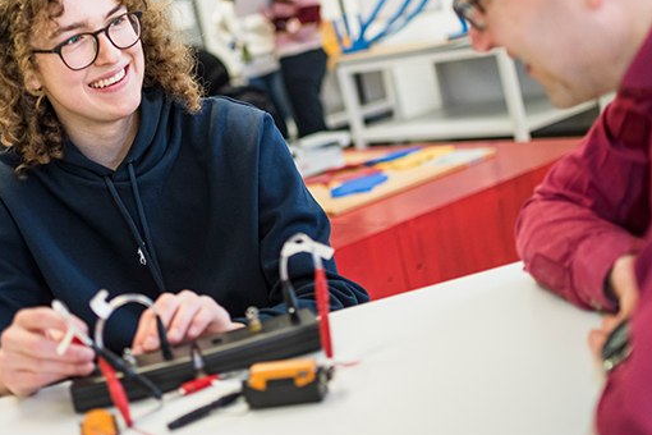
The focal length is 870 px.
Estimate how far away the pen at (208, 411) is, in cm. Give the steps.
Opposite edges: (167, 428), (242, 393)
Real size across the line of sight ≈ 8.8 cm
Size in pixels = √((242 − 167)² + (428 − 393)²) = 83 px
Distance from the camera = focal length × real size / size in pixels = 870 × 8.8 / 83 = 92.2 cm
